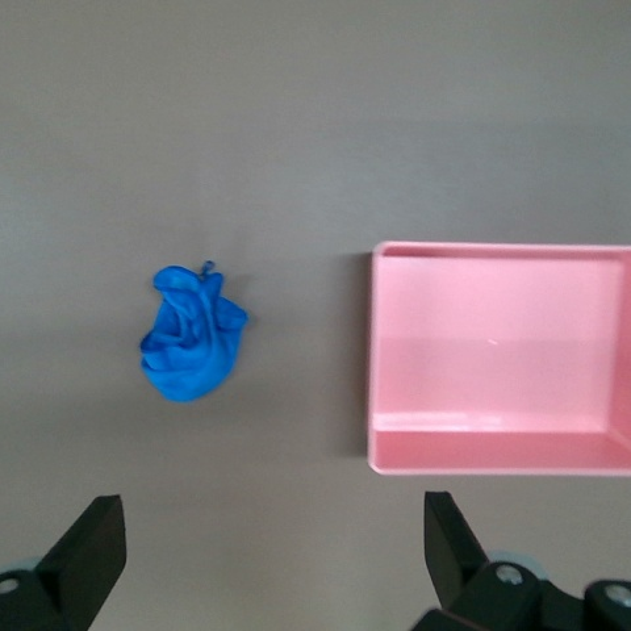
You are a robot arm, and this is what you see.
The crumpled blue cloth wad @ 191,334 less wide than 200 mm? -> Yes
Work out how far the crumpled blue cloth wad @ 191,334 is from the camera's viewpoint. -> 583 mm
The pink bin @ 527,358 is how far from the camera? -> 617 mm
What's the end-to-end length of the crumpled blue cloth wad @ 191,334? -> 167 mm
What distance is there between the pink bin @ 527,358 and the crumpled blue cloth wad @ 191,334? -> 404 mm
